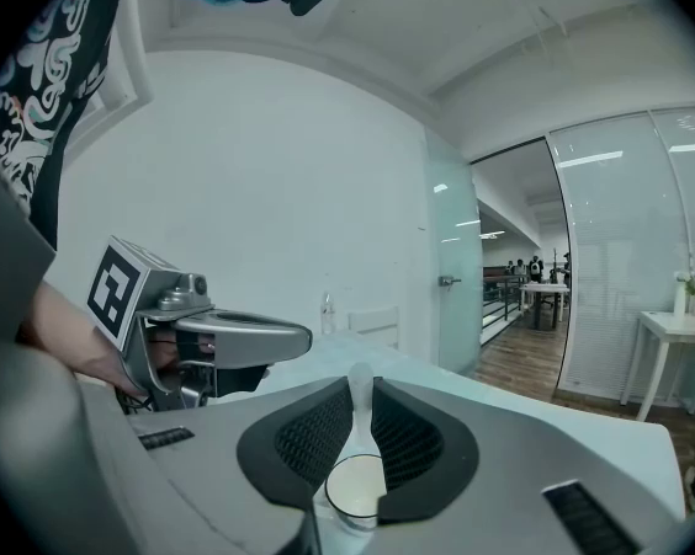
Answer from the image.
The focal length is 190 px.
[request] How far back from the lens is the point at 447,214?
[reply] 128.8 cm
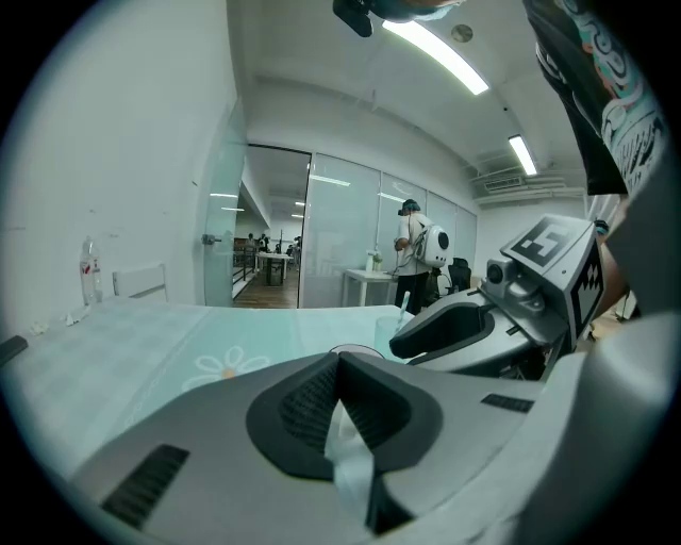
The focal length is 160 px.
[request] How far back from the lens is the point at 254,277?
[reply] 404.0 cm
